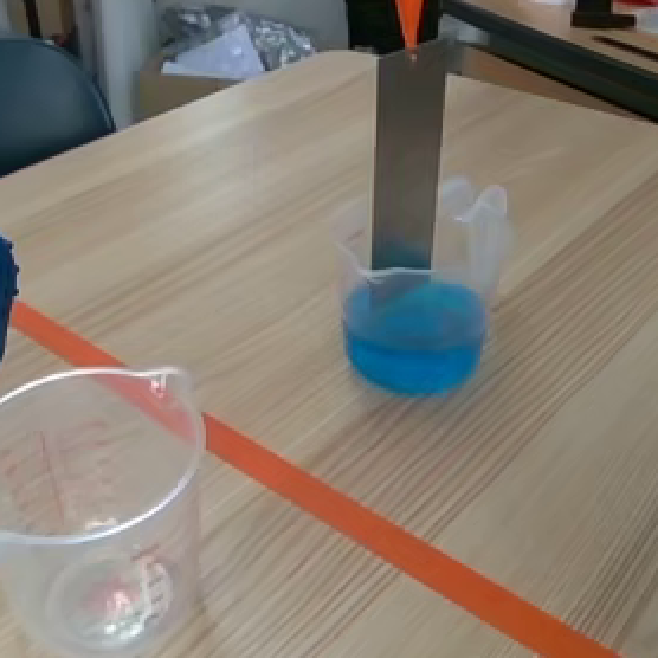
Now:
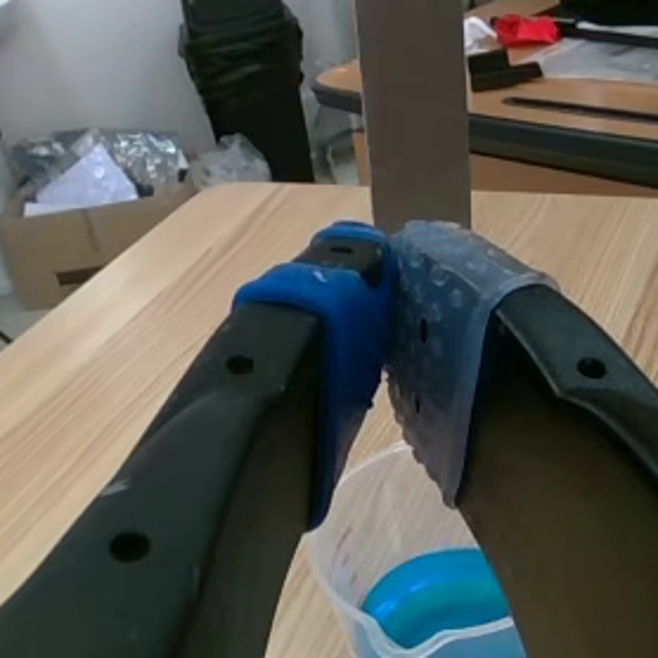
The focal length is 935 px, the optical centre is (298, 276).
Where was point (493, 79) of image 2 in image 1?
[592, 19]
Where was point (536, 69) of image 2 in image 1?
[631, 20]
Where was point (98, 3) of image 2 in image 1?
out of view
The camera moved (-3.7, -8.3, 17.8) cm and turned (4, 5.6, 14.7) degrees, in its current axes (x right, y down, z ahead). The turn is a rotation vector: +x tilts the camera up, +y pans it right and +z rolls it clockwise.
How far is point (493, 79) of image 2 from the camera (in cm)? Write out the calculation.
Same point in image 1: (592, 19)
Lens distortion: small
Without the rotation = (592, 19) rotated by (-4, -5.6, -14.7) degrees = (428, 40)
Disparity in x = 428 - 493 = -65 px
Pixels from centre = 428 - 298 = 130 px
Depth = (focal length * move right - pixels from centre * move ahead) / disparity = (935 * (-3.7) - 130 * 17.8) / (-65) = (-3459.5 - 2314) / (-65) = -5773.5 / (-65) = 88.8 cm
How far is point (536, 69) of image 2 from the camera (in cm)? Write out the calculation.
Same point in image 1: (631, 20)
Lens distortion: small
Without the rotation = (631, 20) rotated by (-4, -5.6, -14.7) degrees = (463, 33)
Disparity in x = 463 - 536 = -73 px
Pixels from centre = 463 - 298 = 165 px
Depth = (focal length * move right - pixels from centre * move ahead) / disparity = (935 * (-3.7) - 165 * 17.8) / (-73) = (-3459.5 - 2937) / (-73) = -6396.5 / (-73) = 87.6 cm
